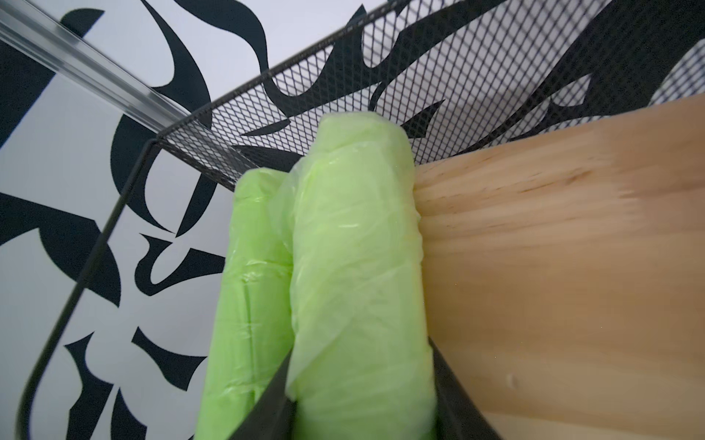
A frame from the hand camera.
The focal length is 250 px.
Q: What's the camera's distance to the green roll at pixel 355,248 in inches? Answer in JSON.
A: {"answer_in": 3.1}
Q: Which one's nearer, the spot at 506,302 or the spot at 112,166? Answer in JSON.
A: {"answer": "spot at 506,302"}
Q: Quick one: depth of the spot at 170,20 in inches? Answer in JSON.
A: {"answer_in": 9.0}
Q: Depth to the spot at 245,366, please. I need it in inches. Answer in JSON.
A: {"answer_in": 4.0}
Q: closer to camera: the spot at 253,392 or the spot at 487,236? Answer in JSON.
A: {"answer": "spot at 253,392"}
Q: How far is the spot at 377,105 from me, looking through this camera in inches? Answer in JSON.
A: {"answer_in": 11.4}
